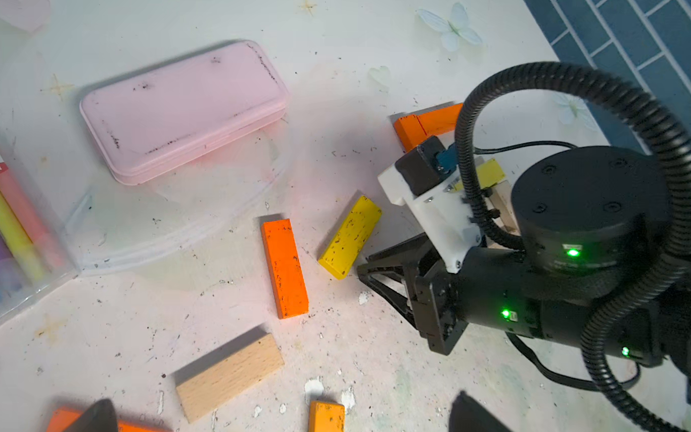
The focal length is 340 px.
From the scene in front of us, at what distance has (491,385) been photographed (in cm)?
40.5

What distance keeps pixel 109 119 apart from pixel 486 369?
450mm

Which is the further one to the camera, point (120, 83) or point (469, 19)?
point (469, 19)

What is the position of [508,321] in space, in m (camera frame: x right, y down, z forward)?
(0.099, 0.062, 0.239)

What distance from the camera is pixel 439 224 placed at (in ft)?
0.85

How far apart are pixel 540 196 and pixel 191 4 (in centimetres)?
40.4

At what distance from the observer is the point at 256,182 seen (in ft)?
1.14

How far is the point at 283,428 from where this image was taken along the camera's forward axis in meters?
0.29

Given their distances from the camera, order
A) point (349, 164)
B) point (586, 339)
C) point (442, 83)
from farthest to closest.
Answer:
point (442, 83) → point (349, 164) → point (586, 339)

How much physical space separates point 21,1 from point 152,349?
0.35 m

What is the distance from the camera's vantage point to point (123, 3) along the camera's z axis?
335 mm

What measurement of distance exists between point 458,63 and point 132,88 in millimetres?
468

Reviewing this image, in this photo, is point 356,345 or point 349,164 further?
point 349,164

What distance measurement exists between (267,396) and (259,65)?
0.31m

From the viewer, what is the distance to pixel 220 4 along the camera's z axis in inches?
15.49

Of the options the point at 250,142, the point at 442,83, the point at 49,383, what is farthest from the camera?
the point at 442,83

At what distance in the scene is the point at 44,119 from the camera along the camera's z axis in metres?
0.27

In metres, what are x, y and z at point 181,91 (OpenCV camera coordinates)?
(-0.160, -0.113, 0.304)

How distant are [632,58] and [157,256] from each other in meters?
0.77

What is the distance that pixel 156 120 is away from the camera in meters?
0.28

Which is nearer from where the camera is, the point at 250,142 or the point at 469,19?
the point at 250,142

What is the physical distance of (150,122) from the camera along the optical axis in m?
0.28

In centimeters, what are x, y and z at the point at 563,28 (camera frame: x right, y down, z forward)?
(38.6, -32.2, 70.0)
